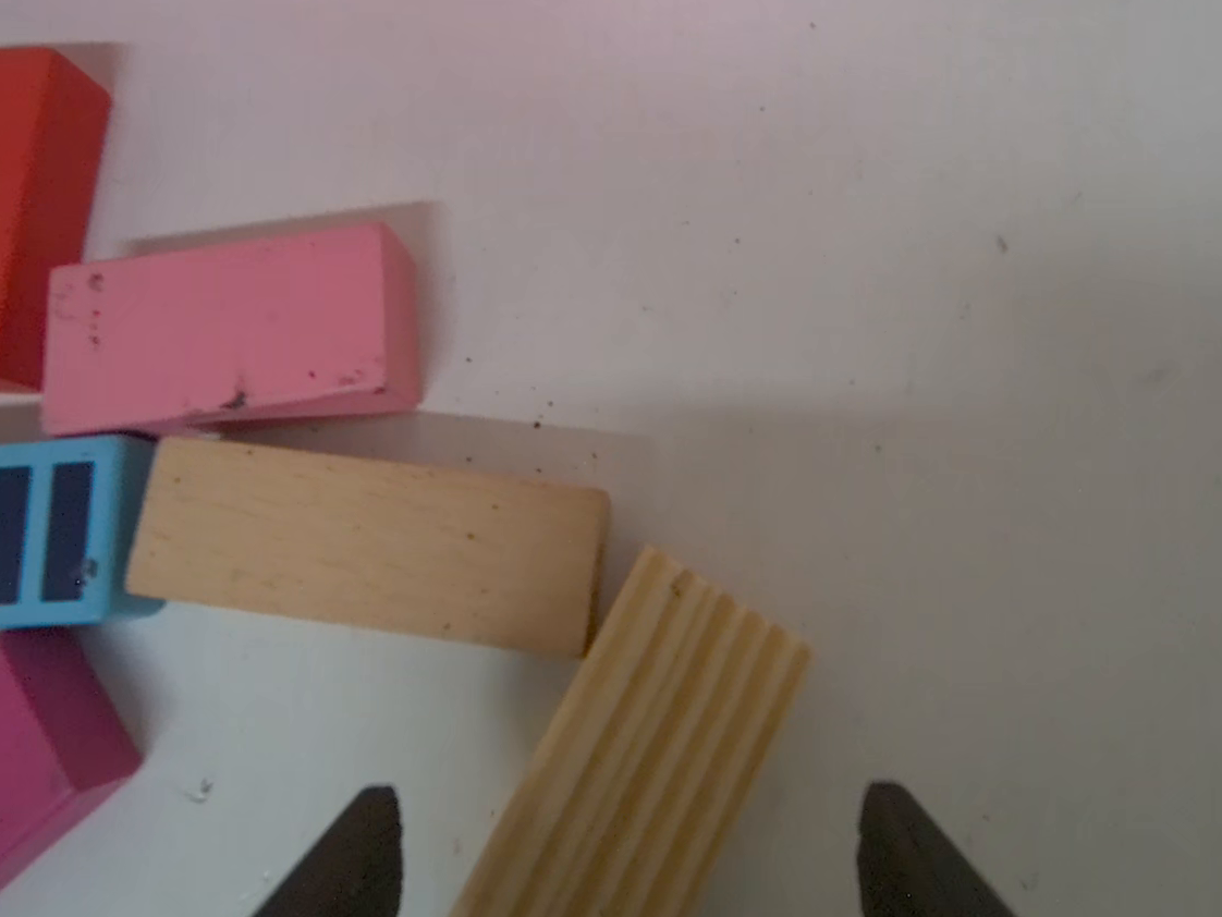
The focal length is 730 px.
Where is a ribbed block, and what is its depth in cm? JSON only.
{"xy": [674, 681], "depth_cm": 11.1}
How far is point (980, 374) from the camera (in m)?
0.133
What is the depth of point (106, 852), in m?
0.126
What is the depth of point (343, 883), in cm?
7.9
